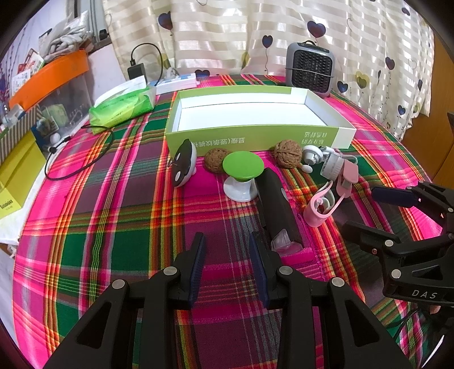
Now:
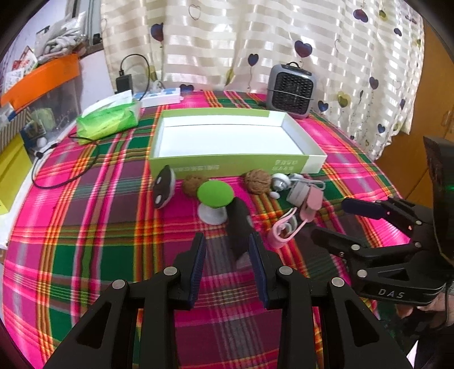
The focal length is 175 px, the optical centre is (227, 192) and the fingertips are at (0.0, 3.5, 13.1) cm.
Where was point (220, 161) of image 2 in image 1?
[246, 132]
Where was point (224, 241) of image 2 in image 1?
[254, 220]
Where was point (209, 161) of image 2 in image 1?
[233, 133]
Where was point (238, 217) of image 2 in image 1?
[269, 193]
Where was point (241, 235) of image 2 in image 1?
[274, 213]
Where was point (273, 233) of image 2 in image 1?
[311, 209]
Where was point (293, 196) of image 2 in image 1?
[328, 169]
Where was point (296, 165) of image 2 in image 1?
[326, 139]
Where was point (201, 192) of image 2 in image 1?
[227, 164]
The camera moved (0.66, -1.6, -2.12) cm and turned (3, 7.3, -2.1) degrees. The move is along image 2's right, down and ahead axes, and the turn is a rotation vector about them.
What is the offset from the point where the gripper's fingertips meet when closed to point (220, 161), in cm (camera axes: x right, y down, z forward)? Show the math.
Match in image 1: (246, 132)
Lens distortion: too large to triangulate
Depth by eye: about 19.5 cm
Right of the camera: about -0.7 cm
Down from the camera: about -3.6 cm
From the fingertips = (right, down, depth) - fingertips = (-0.7, -3.6, 19.5) - (0.0, 3.5, 13.1) = (-0.7, -7.1, 6.4) cm
Would closing now pinch that exact spot? no
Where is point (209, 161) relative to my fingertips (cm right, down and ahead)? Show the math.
Match in image 1: (233, 133)
Lens distortion: too large to triangulate
Depth by eye: about 19.3 cm
Right of the camera = (x - centre x) * depth / focal length = (209 - 227) * 19.3 / 175 = -2.0 cm
Down from the camera = (y - centre y) * depth / focal length = (161 - 192) * 19.3 / 175 = -3.4 cm
From the fingertips = (right, down, depth) - fingertips = (-2.0, -3.4, 19.3) - (0.0, 3.5, 13.1) = (-2.0, -6.9, 6.2) cm
Would closing now pinch that exact spot? no
